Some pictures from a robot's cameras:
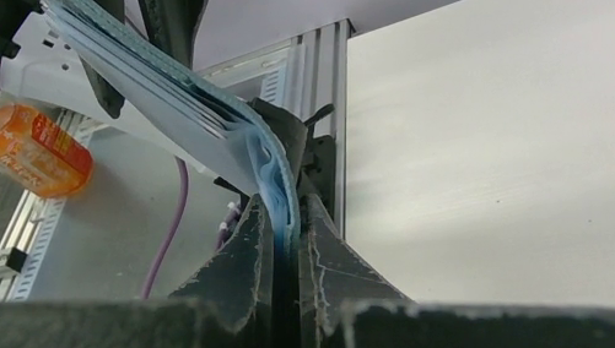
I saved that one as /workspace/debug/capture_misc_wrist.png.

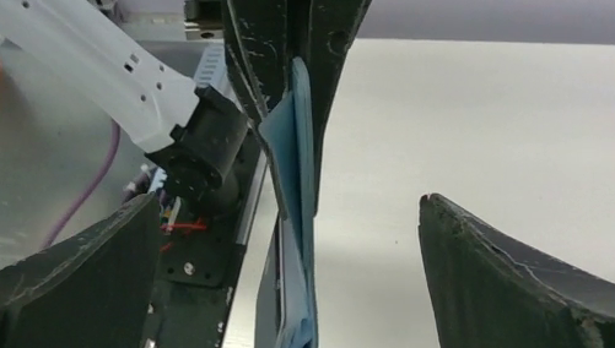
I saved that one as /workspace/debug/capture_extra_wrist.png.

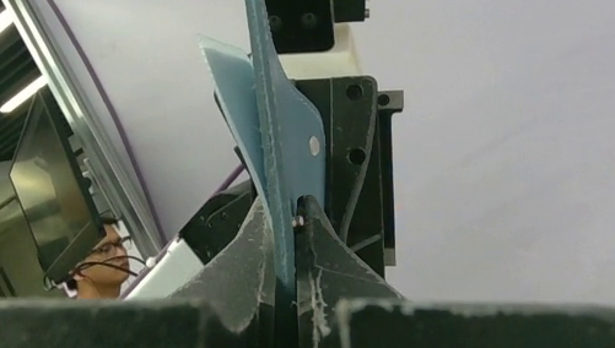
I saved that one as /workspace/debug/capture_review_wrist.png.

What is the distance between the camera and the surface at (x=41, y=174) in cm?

72.8

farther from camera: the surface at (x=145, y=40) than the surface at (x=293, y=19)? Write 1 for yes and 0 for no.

1

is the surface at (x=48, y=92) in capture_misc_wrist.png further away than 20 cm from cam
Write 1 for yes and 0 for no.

1

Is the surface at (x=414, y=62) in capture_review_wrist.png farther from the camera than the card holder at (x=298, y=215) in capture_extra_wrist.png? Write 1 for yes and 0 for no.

1

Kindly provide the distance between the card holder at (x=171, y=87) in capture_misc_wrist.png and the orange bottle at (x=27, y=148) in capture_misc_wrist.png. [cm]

69.5

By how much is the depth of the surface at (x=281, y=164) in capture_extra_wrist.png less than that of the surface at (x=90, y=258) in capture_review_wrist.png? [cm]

57.2

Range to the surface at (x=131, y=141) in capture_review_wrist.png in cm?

78.1

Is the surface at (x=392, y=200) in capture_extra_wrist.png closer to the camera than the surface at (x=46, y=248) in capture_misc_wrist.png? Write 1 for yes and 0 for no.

1

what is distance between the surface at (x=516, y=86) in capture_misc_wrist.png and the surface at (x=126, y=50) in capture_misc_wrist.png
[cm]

49.9

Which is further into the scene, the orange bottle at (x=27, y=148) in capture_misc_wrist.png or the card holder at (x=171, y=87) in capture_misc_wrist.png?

orange bottle

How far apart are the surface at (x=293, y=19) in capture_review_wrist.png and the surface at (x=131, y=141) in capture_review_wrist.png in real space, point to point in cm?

57.8

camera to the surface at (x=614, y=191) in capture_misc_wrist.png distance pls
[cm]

44.3

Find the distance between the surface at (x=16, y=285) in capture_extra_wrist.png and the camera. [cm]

8.3

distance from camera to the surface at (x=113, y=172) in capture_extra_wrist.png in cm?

62.4

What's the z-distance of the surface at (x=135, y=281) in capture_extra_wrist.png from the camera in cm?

12.3

